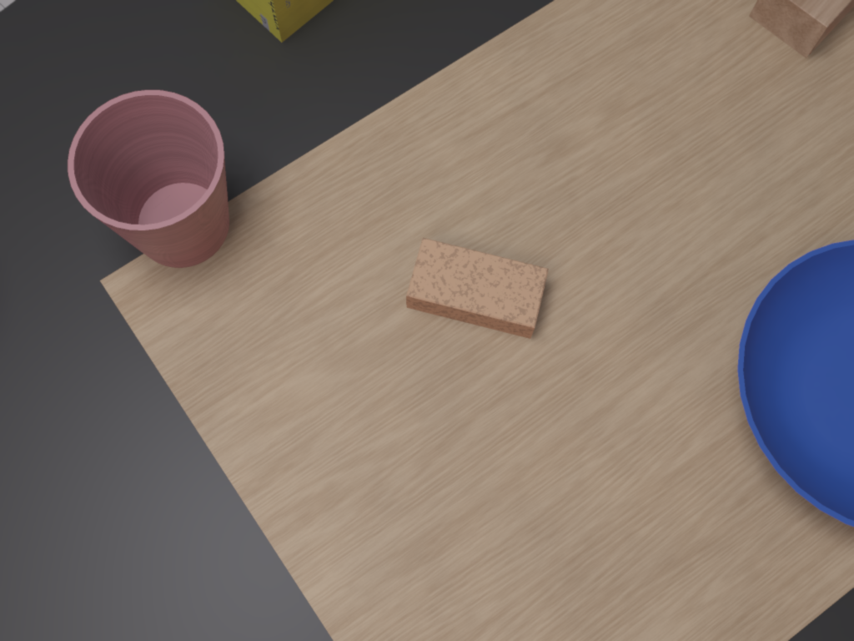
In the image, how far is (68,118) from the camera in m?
0.620

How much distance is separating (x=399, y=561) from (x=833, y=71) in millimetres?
408

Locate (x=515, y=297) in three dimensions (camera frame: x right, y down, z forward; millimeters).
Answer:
(50, -13, 563)

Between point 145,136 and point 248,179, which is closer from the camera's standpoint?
point 145,136

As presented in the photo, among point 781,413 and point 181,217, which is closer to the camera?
point 181,217

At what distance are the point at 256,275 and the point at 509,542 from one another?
21.2 centimetres

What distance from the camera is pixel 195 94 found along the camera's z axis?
24.67 inches

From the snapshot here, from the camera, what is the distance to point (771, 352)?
22.28 inches

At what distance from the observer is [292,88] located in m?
0.629

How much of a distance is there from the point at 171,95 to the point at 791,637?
0.435 metres

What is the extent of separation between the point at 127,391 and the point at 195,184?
0.130 m

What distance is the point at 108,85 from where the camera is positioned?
0.628 m

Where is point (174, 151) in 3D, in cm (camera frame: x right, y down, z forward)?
(-14.4, -9.7, 57.3)

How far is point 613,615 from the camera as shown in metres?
0.534

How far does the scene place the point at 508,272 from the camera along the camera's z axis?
56.8 centimetres

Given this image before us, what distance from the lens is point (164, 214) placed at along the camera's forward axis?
59.5 centimetres

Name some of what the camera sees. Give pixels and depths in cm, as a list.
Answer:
- cup (154,175): 58.8 cm

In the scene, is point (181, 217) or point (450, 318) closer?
point (181, 217)
